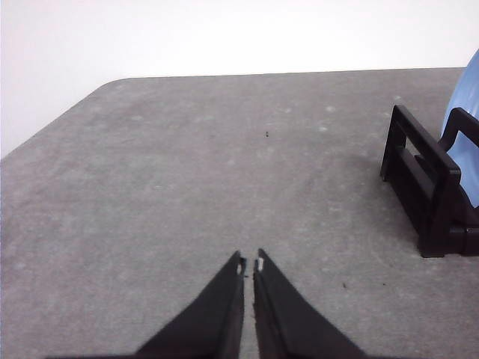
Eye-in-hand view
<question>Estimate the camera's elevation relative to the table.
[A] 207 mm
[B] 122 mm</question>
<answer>[A] 207 mm</answer>
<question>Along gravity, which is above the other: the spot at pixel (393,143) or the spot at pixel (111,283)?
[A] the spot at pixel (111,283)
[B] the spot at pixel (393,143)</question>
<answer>[B] the spot at pixel (393,143)</answer>
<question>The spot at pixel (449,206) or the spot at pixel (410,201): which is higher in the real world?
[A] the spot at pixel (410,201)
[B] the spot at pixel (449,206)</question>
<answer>[B] the spot at pixel (449,206)</answer>
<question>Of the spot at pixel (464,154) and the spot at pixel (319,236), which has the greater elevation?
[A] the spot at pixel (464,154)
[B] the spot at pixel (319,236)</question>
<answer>[A] the spot at pixel (464,154)</answer>
